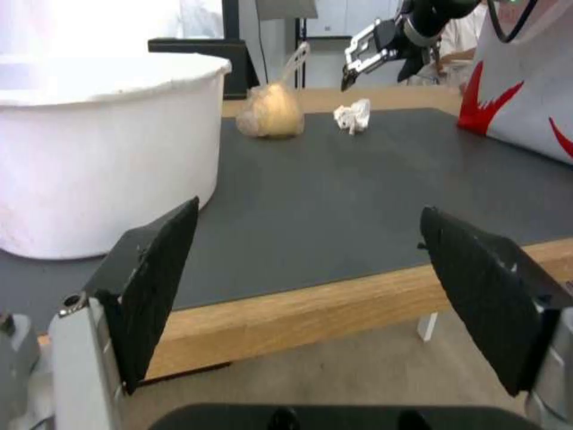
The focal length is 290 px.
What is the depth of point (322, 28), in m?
2.835
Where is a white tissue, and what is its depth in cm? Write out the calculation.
Pixel: (353, 118)
Endpoints: (337, 123), (369, 112)
Apparent span = √((369 - 337)² + (123 - 112)²) = 34 px
Real span ≈ 5.2 cm
Depth = focal length · real span / apparent span = 290 · 5.2 / 34 = 44.4 cm
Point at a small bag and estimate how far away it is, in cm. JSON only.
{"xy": [271, 112], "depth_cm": 41.7}
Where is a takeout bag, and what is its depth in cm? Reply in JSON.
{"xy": [518, 96], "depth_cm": 38.9}
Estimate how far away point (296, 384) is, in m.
1.084
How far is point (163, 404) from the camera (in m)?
1.020
